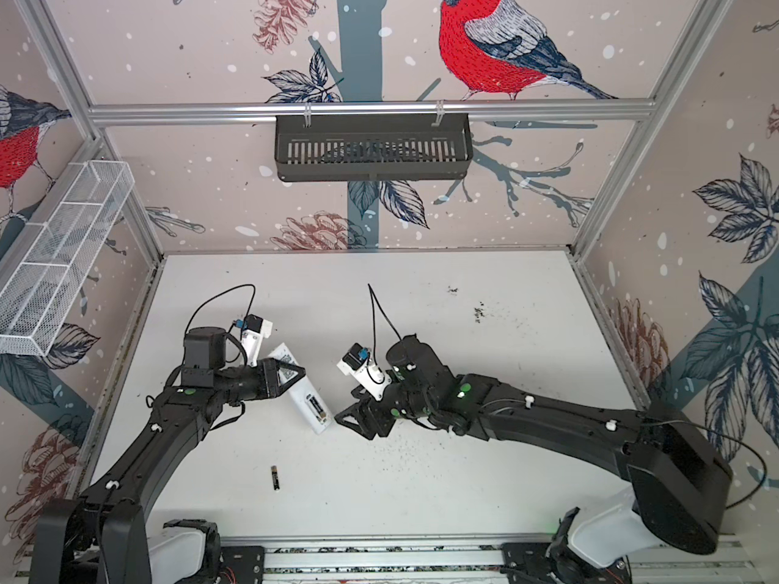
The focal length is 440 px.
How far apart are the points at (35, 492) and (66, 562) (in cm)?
48.4
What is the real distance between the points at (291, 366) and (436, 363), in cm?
28.1
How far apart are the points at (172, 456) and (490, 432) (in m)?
0.408
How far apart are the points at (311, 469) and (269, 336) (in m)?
0.282
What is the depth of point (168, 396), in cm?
62.8
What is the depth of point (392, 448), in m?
0.887
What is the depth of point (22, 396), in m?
0.792
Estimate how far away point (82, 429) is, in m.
0.956
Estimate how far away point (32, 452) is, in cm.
80.9
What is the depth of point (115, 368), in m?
1.091
